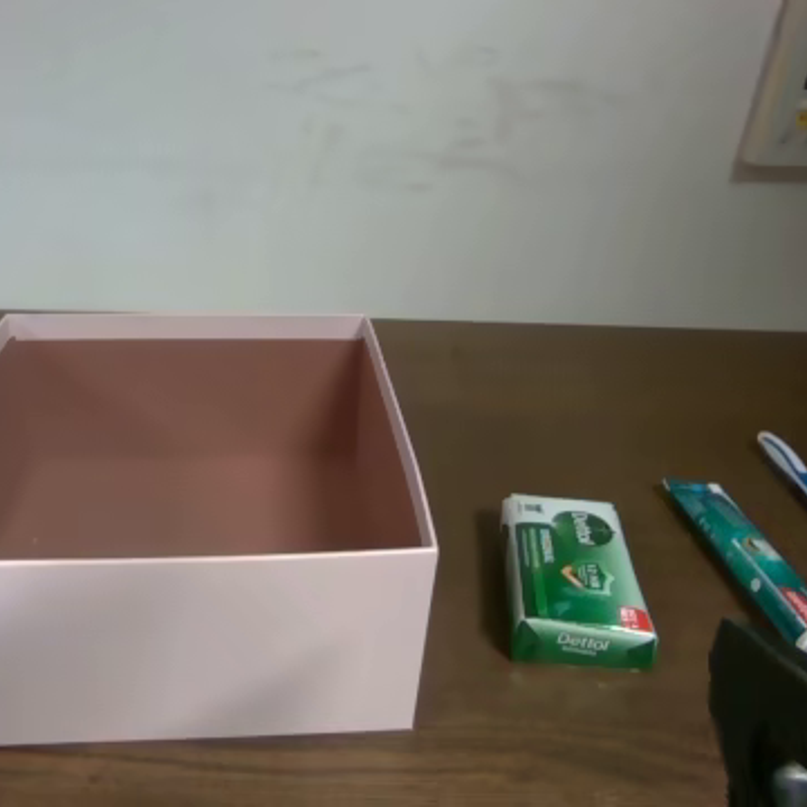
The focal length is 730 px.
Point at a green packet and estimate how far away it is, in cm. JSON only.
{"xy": [577, 597], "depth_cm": 30.7}
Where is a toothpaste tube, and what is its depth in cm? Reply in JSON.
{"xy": [761, 570], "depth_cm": 33.8}
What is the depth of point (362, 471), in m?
0.405
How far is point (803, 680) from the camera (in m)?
0.076
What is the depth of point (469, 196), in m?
0.577
